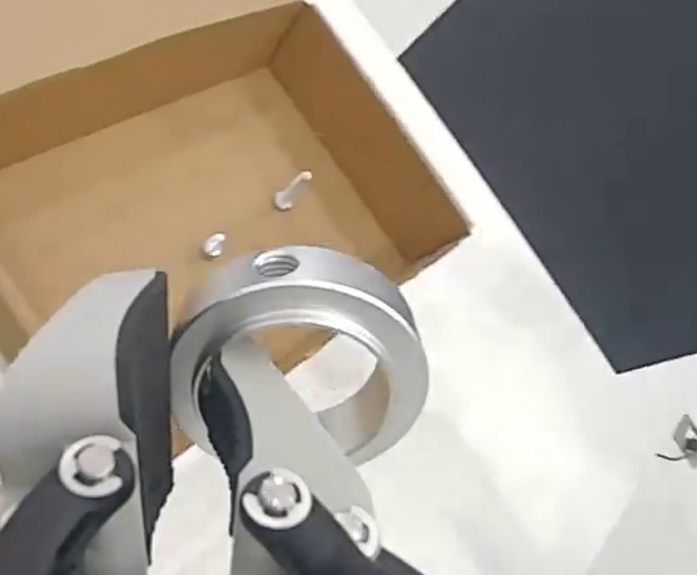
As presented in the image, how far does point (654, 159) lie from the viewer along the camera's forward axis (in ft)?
3.71

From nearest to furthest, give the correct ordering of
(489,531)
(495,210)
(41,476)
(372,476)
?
(41,476)
(372,476)
(489,531)
(495,210)

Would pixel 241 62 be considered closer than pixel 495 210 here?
Yes

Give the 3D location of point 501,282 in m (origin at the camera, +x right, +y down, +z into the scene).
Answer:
(0.130, -0.003, 0.599)

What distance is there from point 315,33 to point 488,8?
2.605ft

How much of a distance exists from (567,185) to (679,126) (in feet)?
0.65

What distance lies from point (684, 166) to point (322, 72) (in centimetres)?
80.3

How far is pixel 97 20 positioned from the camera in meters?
0.40

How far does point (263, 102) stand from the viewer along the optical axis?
0.51m

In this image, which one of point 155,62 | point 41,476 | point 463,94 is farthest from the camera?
point 463,94

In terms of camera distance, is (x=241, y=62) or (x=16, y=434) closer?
(x=16, y=434)

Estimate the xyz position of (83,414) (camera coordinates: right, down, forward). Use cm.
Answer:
(-3.7, 1.8, 8.3)

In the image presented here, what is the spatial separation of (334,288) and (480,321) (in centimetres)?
46.4

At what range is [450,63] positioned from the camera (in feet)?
4.16

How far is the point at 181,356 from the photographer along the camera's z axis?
11.2cm

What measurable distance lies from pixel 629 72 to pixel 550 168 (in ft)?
0.65

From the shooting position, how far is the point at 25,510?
70mm

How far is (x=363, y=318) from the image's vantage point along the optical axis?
0.12 metres

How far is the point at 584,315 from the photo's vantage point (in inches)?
52.25

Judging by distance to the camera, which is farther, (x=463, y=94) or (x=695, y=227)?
(x=463, y=94)

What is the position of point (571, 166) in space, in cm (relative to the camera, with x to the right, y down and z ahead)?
(37.7, -20.6, 121.8)

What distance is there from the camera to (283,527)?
0.09 m

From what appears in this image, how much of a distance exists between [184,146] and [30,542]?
413mm
